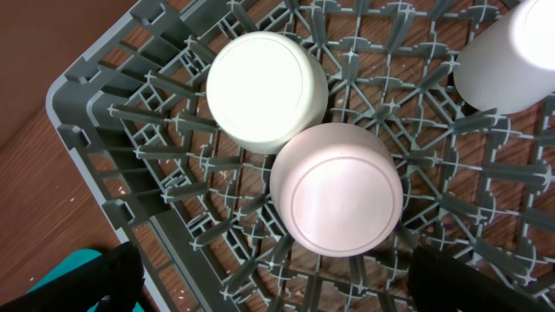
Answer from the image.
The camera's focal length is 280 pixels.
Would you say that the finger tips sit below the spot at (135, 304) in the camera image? no
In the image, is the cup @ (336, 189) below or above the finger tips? above
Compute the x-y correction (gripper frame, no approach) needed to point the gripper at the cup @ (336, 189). 4.6cm right; 4.3cm down
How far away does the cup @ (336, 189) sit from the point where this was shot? roughly 21.7cm
